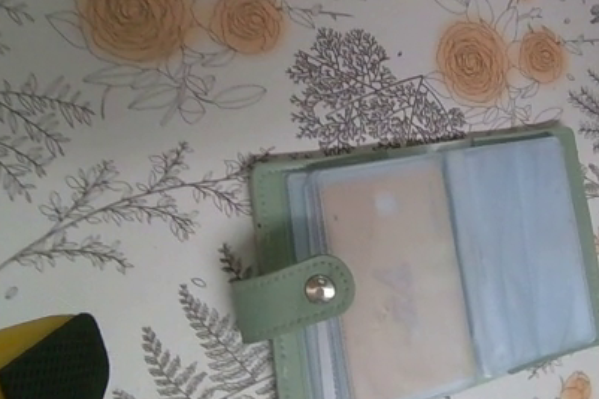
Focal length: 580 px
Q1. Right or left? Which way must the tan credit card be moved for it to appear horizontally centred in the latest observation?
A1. left

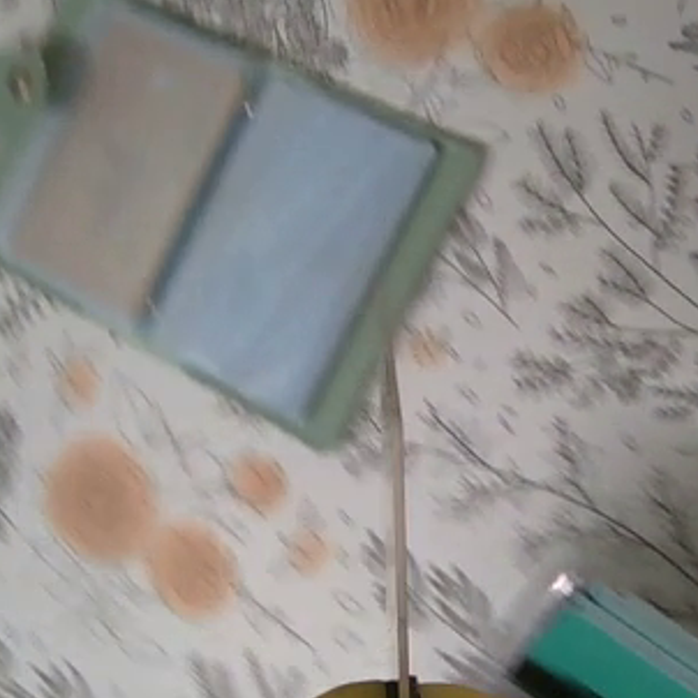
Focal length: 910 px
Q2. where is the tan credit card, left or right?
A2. left

